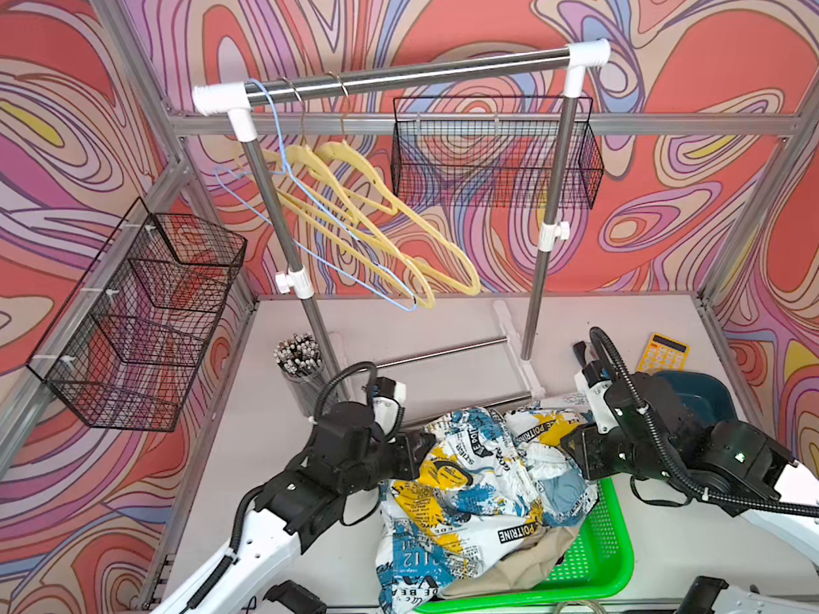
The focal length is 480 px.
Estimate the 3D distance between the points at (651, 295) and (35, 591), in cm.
132.2
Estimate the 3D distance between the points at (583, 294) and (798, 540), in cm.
88.5
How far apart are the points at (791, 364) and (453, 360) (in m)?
0.69
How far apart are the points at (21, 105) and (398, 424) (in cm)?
63.7
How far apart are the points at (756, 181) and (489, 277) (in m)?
0.62
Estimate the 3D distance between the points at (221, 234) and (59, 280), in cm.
24.9
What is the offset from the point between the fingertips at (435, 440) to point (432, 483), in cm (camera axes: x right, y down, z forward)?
-0.2, 5.8, -3.4
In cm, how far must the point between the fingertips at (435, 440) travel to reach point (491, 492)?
11.8
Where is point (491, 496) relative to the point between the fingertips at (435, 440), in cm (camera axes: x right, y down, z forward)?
9.0, 8.8, -0.3
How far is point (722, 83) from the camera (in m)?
0.88
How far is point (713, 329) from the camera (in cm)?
121.1
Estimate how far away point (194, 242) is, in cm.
97.7
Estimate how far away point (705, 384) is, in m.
0.98
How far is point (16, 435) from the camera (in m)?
0.58
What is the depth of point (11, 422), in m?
0.57
